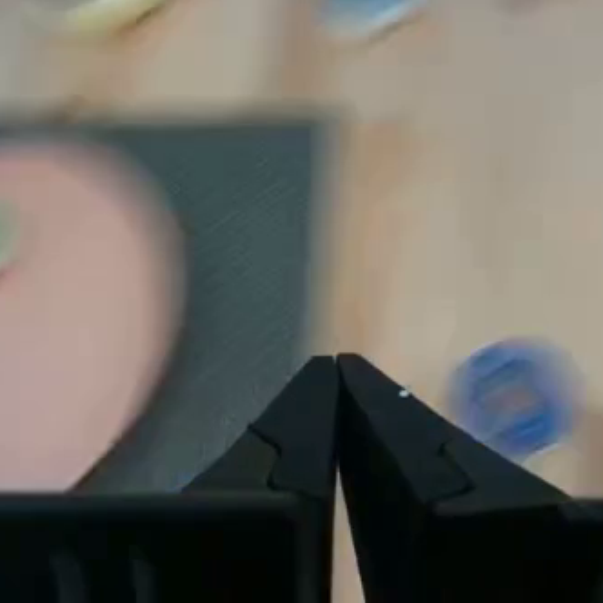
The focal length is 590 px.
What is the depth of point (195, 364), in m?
0.28
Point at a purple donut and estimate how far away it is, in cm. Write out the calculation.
Location: (513, 395)
Endpoints: (485, 345), (543, 450)
Size in pixels = √((543 - 485)² + (450 - 345)²) = 120 px
Actual size ≈ 4.6 cm
Depth = focal length · actual size / size in pixels = 590 · 4.6 / 120 = 22.6 cm
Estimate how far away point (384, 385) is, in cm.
9.1
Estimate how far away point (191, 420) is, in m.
0.27
